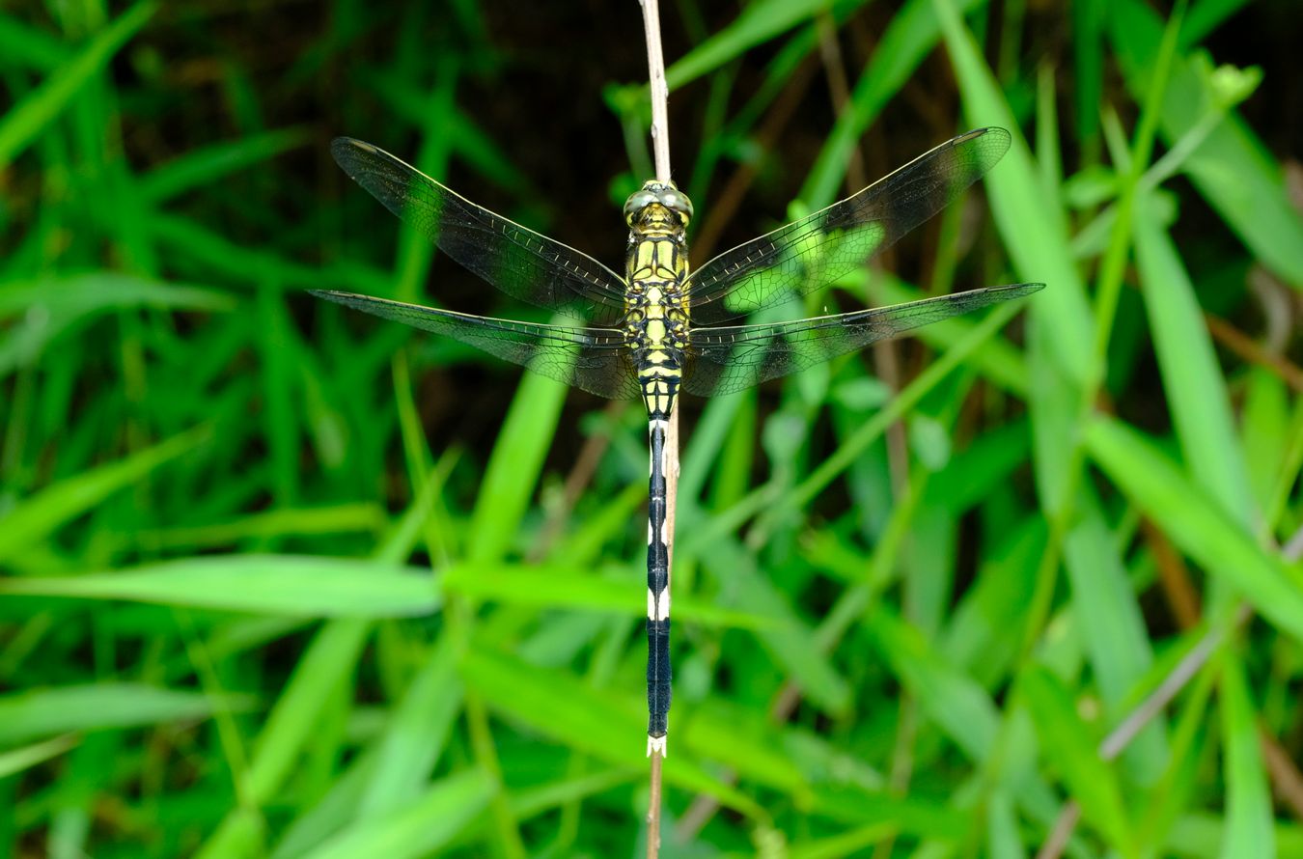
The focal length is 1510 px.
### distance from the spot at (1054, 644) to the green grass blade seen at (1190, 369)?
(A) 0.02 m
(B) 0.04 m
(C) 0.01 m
B

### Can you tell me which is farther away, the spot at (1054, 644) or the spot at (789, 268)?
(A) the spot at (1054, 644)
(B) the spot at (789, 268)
A

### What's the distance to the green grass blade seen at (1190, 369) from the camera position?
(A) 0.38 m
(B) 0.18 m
B

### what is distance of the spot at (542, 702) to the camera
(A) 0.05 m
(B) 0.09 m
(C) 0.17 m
C

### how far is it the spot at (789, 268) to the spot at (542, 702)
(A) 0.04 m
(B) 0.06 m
B

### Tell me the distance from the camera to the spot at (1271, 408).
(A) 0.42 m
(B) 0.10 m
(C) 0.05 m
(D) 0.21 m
D

